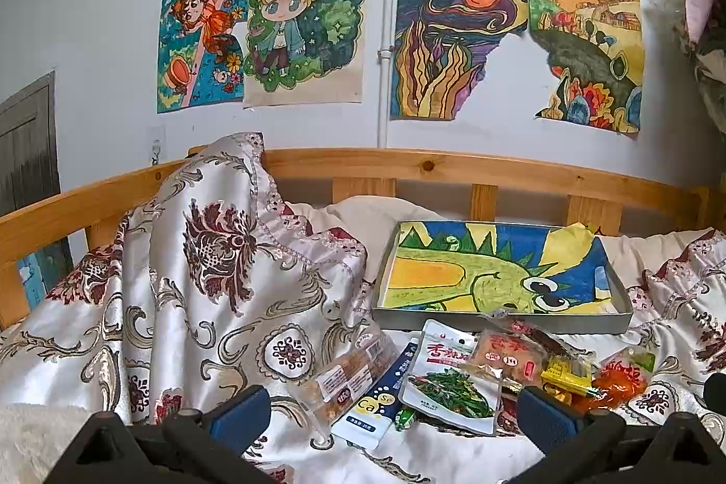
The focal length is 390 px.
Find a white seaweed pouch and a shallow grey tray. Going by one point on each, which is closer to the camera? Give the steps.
White seaweed pouch: at (453, 395), depth: about 35.7 cm
Shallow grey tray: at (404, 323), depth: about 49.4 cm
Compare the depths: 35.7 < 49.4
Closer: white seaweed pouch
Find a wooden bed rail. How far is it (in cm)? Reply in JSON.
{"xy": [597, 196], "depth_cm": 64.2}
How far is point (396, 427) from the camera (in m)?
0.338
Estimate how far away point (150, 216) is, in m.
0.451
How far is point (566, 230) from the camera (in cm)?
63.4
